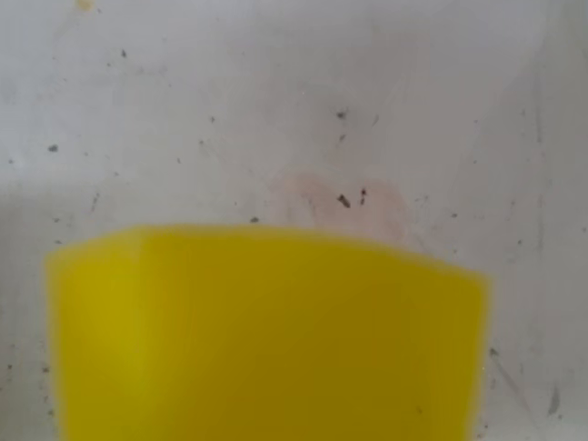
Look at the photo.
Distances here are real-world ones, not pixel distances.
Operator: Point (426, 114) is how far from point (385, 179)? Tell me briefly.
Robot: Somewhere around 0.021m.
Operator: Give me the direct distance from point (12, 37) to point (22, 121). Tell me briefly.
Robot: The distance is about 0.021m.
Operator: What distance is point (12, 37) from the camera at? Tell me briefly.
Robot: 0.161m from the camera.
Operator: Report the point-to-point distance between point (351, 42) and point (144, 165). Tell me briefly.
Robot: roughly 0.065m
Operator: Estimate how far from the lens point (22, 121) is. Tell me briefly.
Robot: That's 0.160m.
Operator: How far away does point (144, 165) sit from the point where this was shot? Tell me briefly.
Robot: I'd say 0.163m.
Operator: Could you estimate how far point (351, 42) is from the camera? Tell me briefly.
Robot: Looks like 0.174m.
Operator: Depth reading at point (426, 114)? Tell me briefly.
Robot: 0.175m, roughly.
